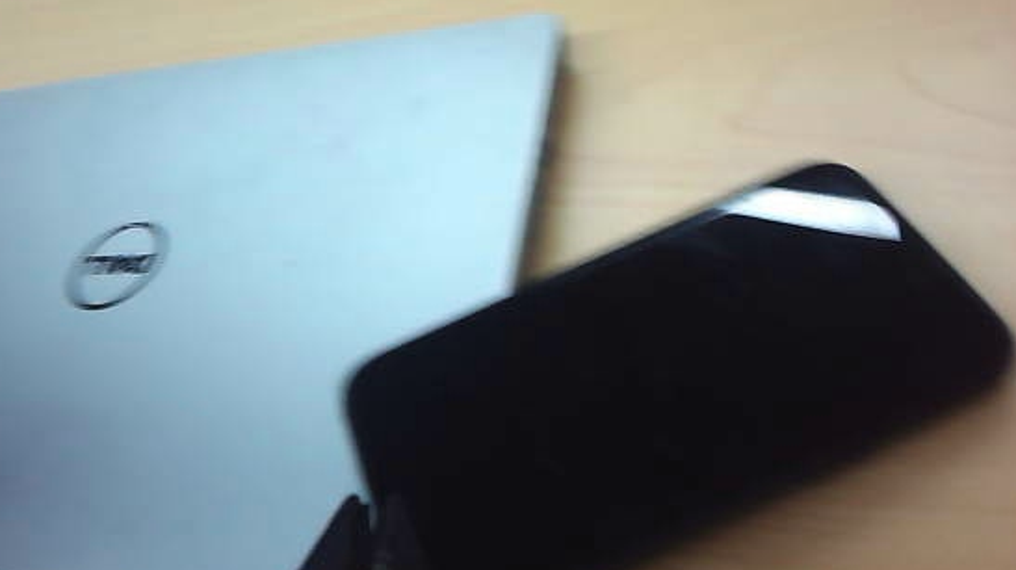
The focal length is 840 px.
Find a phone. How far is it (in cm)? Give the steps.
Position in the image: (688, 392)
Edges: (612, 251), (735, 509)
Size in the image = √((735 − 612)² + (509 − 251)²) = 286 px
True size ≈ 7.6 cm
Distance from the camera = focal length × true size / size in the image = 840 × 7.6 / 286 = 22.3 cm
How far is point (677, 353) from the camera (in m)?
0.224
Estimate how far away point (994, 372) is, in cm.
20.4
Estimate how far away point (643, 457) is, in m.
0.209
